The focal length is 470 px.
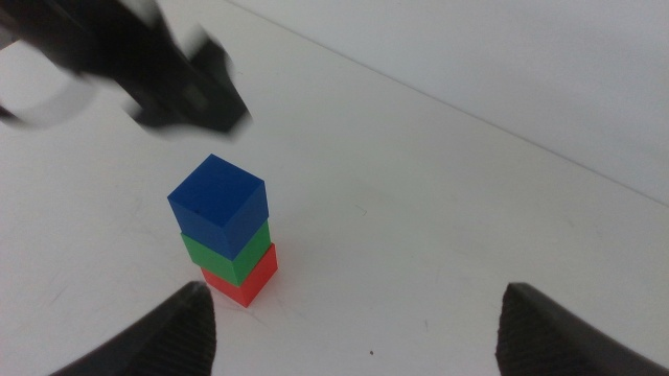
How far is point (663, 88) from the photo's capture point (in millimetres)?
464

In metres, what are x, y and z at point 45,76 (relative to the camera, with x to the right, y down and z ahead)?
(-0.373, -0.150, 0.627)

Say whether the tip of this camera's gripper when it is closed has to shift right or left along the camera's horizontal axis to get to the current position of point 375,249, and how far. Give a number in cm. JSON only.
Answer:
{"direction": "right", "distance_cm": 4.3}

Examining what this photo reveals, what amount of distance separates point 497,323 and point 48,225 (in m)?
0.464

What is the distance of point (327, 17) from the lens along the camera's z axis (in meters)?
0.651

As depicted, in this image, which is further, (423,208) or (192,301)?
(423,208)

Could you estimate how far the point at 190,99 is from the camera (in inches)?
8.21

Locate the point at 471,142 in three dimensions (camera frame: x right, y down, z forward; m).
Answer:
(0.181, -0.060, 0.594)

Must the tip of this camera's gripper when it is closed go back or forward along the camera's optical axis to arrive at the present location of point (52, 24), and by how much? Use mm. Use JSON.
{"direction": "forward", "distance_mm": 68}

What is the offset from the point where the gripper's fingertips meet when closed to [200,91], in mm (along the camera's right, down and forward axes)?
(-63, -76, 89)

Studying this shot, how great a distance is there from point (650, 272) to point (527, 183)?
153 mm

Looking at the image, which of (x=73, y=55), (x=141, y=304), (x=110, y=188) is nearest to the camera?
(x=73, y=55)

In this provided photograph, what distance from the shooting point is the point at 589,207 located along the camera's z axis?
0.543m

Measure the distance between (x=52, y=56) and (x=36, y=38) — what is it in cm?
1.2

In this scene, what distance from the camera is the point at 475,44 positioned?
1.807 ft

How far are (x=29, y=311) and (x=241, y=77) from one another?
37.2 cm

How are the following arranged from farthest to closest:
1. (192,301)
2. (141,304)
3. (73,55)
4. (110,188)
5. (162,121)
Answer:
1. (110,188)
2. (141,304)
3. (162,121)
4. (73,55)
5. (192,301)

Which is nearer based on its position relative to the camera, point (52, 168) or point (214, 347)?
point (214, 347)

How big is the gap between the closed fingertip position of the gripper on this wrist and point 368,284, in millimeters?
360

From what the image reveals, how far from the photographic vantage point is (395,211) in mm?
526

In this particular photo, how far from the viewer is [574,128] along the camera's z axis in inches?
21.74

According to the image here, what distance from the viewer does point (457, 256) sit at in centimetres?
49.6

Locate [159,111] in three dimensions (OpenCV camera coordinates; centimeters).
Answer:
(-7.8, -3.7, 22.0)

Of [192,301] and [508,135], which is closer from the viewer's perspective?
[192,301]

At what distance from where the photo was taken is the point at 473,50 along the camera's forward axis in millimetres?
557

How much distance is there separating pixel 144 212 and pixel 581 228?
1.569 ft

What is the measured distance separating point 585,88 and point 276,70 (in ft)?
1.255
